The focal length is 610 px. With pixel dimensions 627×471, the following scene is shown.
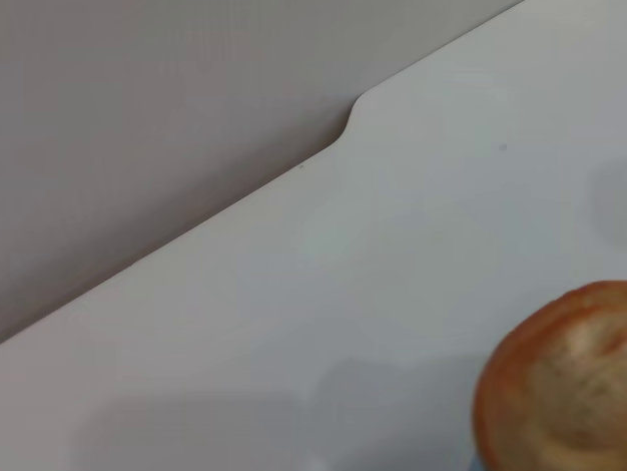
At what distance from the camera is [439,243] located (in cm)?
36.6

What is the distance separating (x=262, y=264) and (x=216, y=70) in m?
0.108

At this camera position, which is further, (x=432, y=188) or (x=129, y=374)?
(x=432, y=188)

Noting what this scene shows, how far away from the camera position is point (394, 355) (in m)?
0.317

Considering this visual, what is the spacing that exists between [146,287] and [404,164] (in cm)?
18.3

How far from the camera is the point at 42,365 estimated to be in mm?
300

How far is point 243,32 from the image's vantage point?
0.321 m

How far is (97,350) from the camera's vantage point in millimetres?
307

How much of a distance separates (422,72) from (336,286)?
0.680 ft

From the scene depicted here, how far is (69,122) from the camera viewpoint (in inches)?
11.00

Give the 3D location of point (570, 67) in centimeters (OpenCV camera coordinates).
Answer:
(20.0, -13.1, 48.3)

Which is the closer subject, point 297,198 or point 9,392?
point 9,392

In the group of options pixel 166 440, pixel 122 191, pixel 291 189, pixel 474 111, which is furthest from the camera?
pixel 474 111

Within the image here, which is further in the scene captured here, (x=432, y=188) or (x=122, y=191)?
(x=432, y=188)

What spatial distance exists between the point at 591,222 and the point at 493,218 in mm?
61

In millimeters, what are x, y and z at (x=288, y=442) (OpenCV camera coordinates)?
(-11, 97, 285)

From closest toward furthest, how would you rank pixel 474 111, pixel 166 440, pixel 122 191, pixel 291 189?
pixel 166 440
pixel 122 191
pixel 291 189
pixel 474 111

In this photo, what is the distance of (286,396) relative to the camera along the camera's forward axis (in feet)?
0.981

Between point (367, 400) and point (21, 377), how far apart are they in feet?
0.551

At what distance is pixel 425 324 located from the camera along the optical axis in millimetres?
330

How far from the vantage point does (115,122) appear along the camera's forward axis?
298 millimetres

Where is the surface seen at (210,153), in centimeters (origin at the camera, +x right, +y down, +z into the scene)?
(-6.1, -4.9, 36.4)

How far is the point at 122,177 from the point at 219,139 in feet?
0.210
